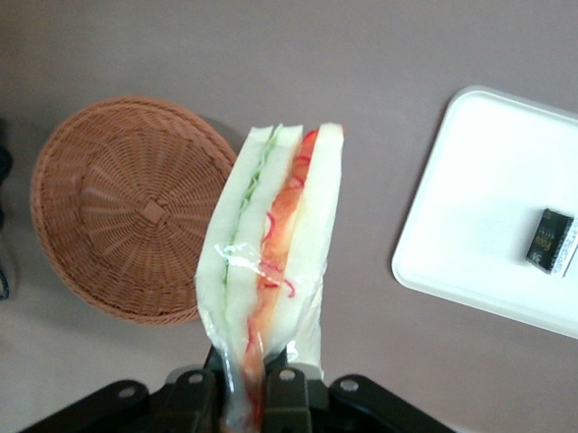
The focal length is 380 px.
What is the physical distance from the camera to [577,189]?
0.47m

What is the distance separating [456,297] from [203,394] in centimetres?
49.1

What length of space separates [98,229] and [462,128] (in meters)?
0.50

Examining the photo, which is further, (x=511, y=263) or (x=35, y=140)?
(x=35, y=140)

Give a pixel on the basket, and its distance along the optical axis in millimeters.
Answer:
(132, 211), 529 millimeters

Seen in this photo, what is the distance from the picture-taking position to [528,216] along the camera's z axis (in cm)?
48.2

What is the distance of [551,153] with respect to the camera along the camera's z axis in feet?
1.52

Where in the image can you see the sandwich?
(275, 244)

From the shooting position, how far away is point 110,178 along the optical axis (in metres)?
0.52

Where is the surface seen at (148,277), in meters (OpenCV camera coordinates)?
(-0.200, 0.087, 0.549)

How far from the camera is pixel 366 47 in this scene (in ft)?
1.52

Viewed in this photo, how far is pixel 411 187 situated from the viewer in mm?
493

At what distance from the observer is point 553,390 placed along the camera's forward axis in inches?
20.79

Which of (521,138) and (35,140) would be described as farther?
(35,140)

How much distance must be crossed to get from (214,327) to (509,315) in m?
0.52

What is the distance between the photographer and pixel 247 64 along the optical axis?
48.3 cm

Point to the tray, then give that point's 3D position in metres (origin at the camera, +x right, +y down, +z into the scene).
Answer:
[456,235], at (0.223, 0.025, 0.498)

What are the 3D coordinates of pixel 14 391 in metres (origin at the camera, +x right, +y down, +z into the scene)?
(-0.447, 0.285, 0.632)

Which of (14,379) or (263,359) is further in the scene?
(14,379)

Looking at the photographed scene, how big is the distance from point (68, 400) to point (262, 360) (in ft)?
2.17
